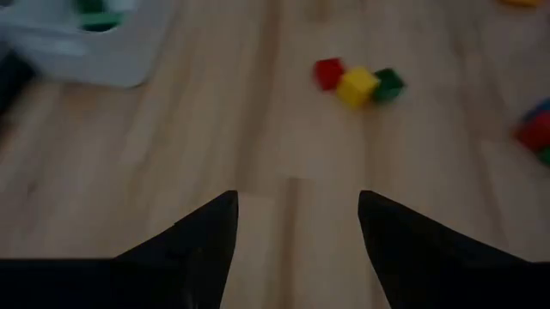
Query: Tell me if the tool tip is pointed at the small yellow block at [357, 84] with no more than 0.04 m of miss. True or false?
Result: false
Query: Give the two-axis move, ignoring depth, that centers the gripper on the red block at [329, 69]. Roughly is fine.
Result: right 0.05 m, then up 0.04 m
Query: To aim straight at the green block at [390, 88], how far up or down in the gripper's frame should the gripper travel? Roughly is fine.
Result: up 0.02 m
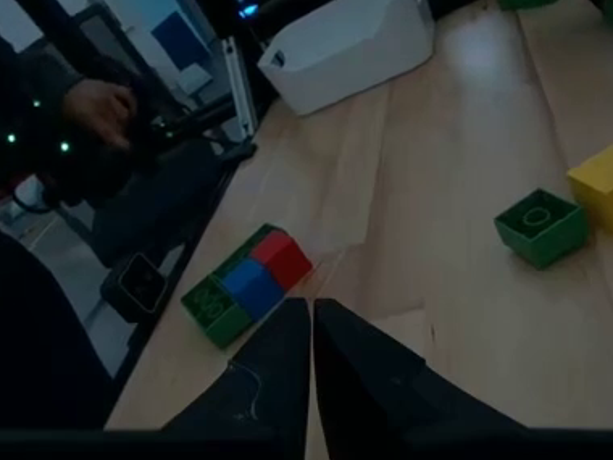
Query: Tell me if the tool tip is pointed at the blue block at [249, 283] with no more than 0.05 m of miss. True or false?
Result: false
